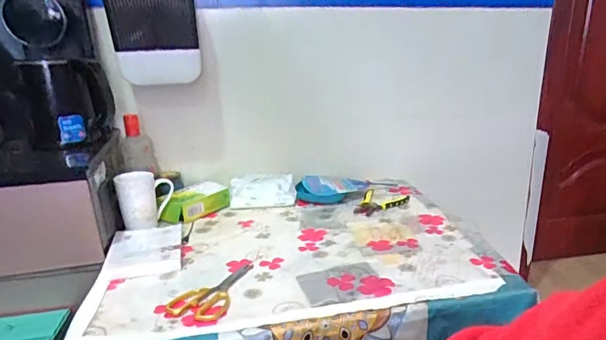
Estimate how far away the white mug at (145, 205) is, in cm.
102.7
